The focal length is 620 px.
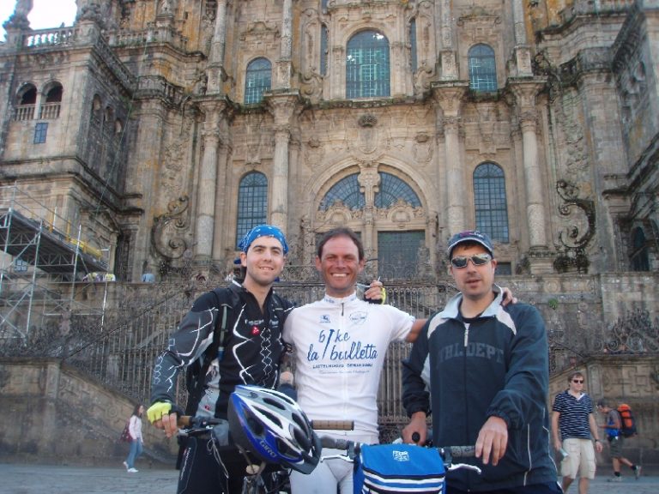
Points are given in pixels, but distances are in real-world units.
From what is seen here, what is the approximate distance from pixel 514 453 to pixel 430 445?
0.57m

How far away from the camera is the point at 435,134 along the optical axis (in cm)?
2577

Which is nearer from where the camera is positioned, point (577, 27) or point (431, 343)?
point (431, 343)

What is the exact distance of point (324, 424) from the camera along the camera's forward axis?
288 centimetres

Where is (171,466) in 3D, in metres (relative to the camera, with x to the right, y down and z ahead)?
(-3.13, 4.35, 12.34)

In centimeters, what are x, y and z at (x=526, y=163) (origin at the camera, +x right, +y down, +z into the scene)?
(752, -320, 2386)

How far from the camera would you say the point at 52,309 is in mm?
19828

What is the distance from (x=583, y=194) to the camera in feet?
78.1

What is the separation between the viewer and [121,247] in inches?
979

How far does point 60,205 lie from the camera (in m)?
21.5

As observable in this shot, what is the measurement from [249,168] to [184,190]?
293cm

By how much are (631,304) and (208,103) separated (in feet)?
56.9

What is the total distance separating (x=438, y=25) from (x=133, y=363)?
788 inches

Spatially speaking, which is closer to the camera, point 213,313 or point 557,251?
point 213,313

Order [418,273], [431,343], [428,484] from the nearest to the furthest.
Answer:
1. [428,484]
2. [431,343]
3. [418,273]

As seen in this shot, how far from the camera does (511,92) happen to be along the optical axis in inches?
976

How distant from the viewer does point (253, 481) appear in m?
2.87

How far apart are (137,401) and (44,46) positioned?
55.2 ft

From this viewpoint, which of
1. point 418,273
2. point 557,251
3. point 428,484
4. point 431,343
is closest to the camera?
point 428,484

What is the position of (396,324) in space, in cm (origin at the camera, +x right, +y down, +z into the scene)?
(44, 50, 404)

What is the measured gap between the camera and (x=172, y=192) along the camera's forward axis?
2628 centimetres

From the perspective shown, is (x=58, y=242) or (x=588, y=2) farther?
(x=588, y=2)

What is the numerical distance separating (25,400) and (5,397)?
0.42 metres
